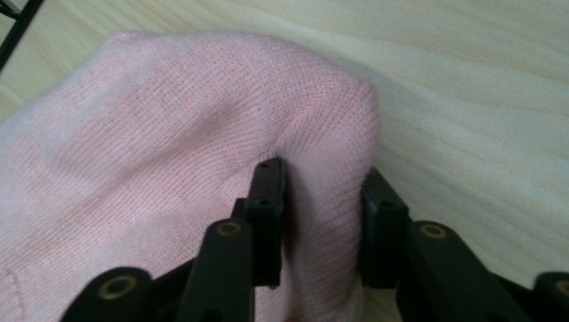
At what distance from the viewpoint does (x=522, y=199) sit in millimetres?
99

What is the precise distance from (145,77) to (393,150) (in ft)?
0.308

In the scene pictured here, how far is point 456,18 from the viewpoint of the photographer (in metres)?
0.111

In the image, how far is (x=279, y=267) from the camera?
7.3 cm

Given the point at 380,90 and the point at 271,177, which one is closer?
the point at 271,177

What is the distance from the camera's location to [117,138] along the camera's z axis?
104 millimetres

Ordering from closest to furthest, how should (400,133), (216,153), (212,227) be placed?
(212,227), (216,153), (400,133)

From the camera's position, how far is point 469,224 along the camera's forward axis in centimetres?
10.3

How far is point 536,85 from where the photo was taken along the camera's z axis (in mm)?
102

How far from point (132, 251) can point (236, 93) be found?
2.57 inches

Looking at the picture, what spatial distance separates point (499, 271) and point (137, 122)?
0.444 feet

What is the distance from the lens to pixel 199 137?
8.9 cm

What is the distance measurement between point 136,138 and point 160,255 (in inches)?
1.65

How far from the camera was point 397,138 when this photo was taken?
0.113 metres

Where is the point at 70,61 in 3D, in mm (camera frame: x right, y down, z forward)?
(-122, -57, 165)

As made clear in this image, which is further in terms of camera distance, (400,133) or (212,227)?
(400,133)

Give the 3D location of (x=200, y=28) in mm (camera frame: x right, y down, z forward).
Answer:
(-41, -65, 143)

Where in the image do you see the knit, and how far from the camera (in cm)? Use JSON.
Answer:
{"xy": [201, 167], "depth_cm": 9.6}
